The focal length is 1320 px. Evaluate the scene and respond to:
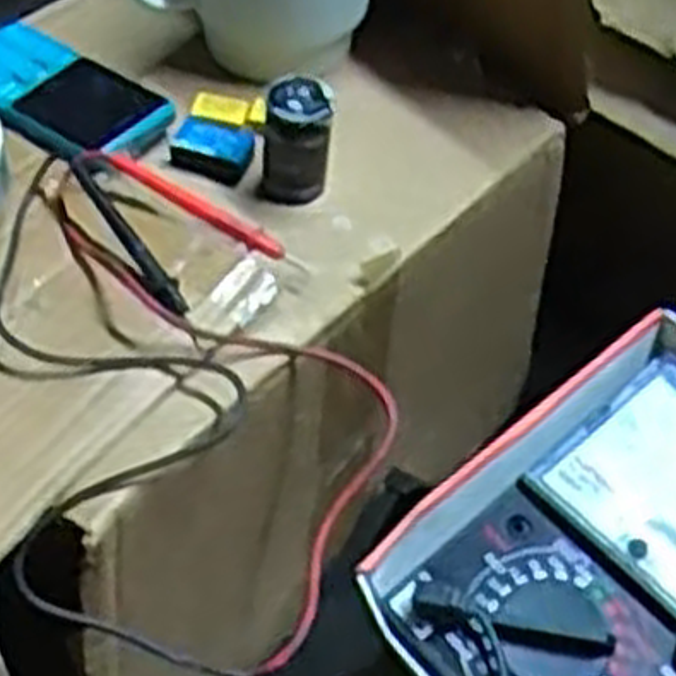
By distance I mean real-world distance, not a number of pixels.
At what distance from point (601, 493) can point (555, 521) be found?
0.020 m

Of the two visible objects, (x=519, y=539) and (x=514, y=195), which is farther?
(x=514, y=195)

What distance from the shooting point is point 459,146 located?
64.2cm

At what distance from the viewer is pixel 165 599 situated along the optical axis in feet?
1.787

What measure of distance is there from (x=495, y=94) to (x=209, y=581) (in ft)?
0.925

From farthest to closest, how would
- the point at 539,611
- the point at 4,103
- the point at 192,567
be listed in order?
the point at 4,103, the point at 192,567, the point at 539,611

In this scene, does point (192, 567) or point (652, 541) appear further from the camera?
point (192, 567)

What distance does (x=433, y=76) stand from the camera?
664 mm

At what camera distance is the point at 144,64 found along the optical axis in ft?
2.187

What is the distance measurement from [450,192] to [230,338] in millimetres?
144

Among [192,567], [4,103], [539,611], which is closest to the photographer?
[539,611]

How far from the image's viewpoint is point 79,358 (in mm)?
515

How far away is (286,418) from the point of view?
0.552 meters

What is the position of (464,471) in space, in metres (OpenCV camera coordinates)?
(0.046, 0.048, 0.490)

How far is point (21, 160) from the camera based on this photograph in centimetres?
58.6

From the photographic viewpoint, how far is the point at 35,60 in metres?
0.633

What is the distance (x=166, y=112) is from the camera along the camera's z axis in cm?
60.2

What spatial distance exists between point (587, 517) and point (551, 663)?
56 mm

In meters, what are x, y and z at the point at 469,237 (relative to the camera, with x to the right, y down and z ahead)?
(0.062, -0.048, 0.629)

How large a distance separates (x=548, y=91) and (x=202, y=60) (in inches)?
6.93

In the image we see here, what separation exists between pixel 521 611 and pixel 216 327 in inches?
6.22

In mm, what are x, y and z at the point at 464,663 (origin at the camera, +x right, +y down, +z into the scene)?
(43, 111, 467)

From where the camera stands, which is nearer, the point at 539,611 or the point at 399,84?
the point at 539,611
